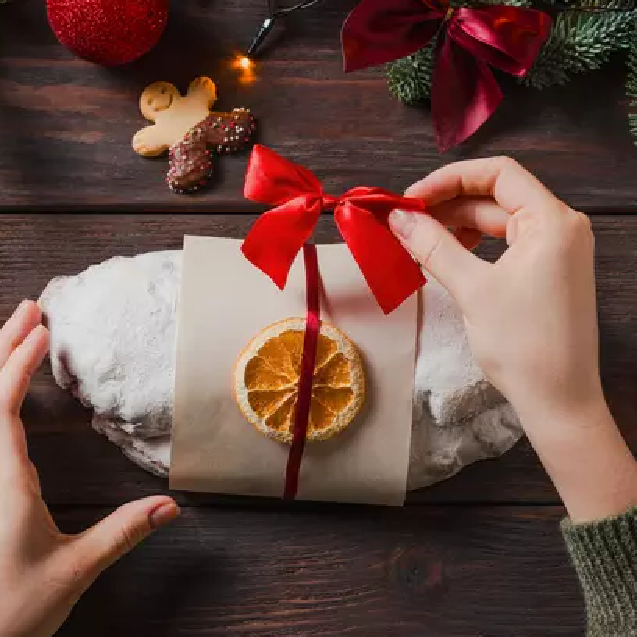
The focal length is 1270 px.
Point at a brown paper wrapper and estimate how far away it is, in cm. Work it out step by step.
Position in the image: (225, 336)
Endpoints: (185, 239), (400, 505)
Apparent size = sqrt((400 - 185)**2 + (505 - 239)**2) = 342 px
Actual size ~ 15.7 cm
Distance = focal length * actual size / apparent size = 1270 * 15.7 / 342 = 58.3 cm
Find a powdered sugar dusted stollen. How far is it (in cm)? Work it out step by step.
Position in the image: (142, 369)
Endpoints: (53, 336), (512, 416)
Apparent size = sqrt((512 - 53)**2 + (416 - 336)**2) = 466 px
Actual size ~ 21.5 cm
Distance = focal length * actual size / apparent size = 1270 * 21.5 / 466 = 58.6 cm
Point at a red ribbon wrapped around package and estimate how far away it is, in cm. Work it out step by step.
Position in the image: (295, 236)
Endpoints: (292, 498), (308, 170)
Apparent size = sqrt((308 - 292)**2 + (498 - 170)**2) = 328 px
Actual size ~ 14.4 cm
Distance = focal length * actual size / apparent size = 1270 * 14.4 / 328 = 55.8 cm
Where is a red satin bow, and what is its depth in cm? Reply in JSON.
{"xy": [458, 46], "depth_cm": 60.2}
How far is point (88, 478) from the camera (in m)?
0.609
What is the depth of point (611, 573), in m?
0.523
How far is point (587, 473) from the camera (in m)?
0.525
